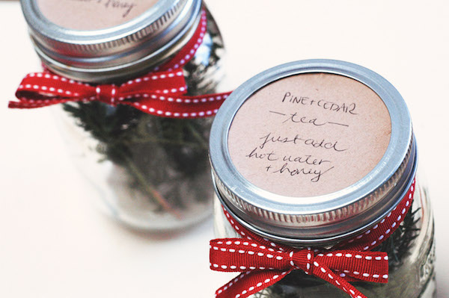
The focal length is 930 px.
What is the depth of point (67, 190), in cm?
48.5
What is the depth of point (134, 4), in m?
0.398
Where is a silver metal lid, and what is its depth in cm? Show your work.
Position in the image: (320, 208)
Endpoints: (215, 188), (414, 151)
Span in pixels = sqrt((414 - 215)**2 + (188 - 151)**2) = 202 px
Physical span ~ 7.0 cm
Depth = focal length * physical span / span in pixels = 930 * 7.0 / 202 = 32.2 cm
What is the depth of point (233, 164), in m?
0.332
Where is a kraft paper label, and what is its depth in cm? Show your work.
Position in the image: (309, 134)
Endpoints: (230, 149), (390, 119)
Span in pixels = sqrt((390 - 230)**2 + (149 - 119)**2) = 163 px
Physical span ~ 5.9 cm
Depth = focal length * physical span / span in pixels = 930 * 5.9 / 163 = 33.7 cm
